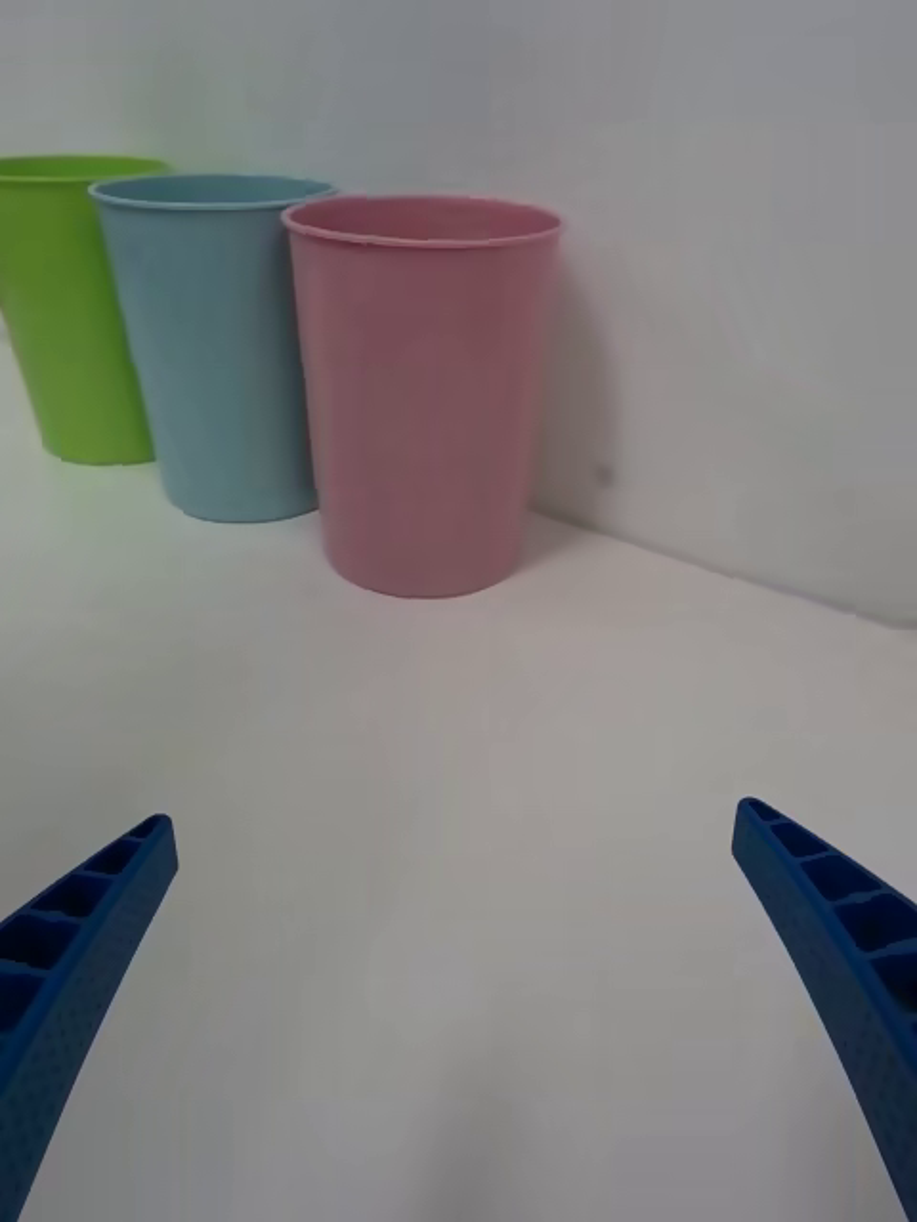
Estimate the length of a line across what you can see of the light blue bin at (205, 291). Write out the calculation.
True size: about 26.3 cm
Opposite edges: (211, 174), (211, 518)
Apparent size = 518 - 174 = 344 px
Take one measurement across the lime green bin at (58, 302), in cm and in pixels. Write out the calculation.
True size: about 26.7 cm
Opposite edges: (83, 157), (83, 463)
Apparent size = 463 - 157 = 306 px
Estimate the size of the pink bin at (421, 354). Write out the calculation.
True size: about 26.6 cm
Opposite edges: (421, 197), (421, 596)
Apparent size = 596 - 197 = 399 px
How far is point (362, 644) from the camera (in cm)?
46.3
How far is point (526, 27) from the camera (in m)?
0.447
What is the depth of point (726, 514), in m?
0.522
